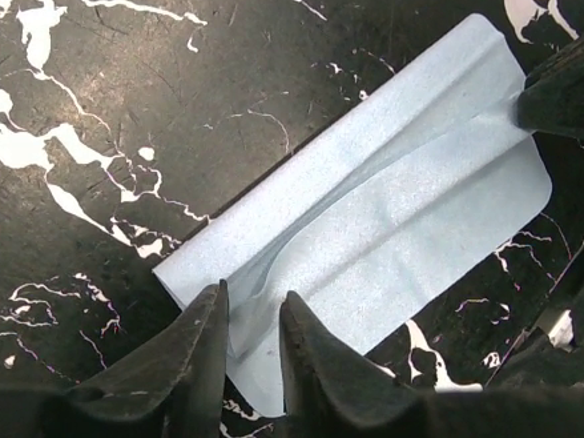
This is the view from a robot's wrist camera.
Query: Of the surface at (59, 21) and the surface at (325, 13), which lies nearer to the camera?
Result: The surface at (59, 21)
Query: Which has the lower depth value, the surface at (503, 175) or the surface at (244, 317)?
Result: The surface at (244, 317)
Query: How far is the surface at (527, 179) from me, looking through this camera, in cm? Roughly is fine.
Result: 19 centimeters
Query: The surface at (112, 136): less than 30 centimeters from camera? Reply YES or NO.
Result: YES
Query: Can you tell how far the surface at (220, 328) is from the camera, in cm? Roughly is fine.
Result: 13 centimeters
